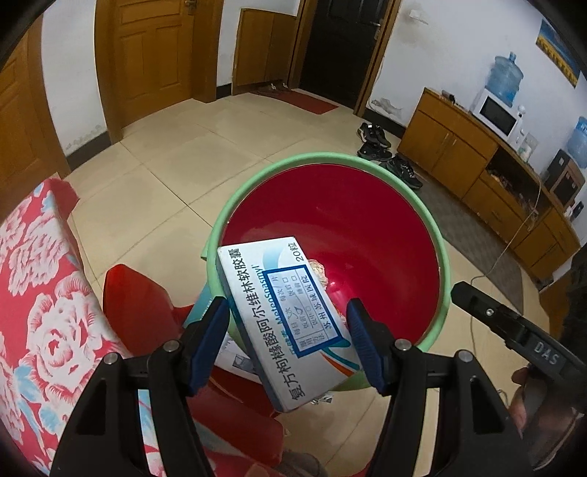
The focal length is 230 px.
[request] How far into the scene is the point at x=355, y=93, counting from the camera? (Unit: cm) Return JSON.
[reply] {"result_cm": 183.0}
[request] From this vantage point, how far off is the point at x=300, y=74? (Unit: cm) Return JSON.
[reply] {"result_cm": 200.6}
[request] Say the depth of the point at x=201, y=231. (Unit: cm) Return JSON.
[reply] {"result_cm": 82.0}
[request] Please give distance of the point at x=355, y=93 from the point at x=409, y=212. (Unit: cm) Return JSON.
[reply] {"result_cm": 221.0}
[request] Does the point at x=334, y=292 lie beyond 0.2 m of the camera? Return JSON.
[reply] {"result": true}
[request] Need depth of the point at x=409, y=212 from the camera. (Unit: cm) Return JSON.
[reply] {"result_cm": 24.2}
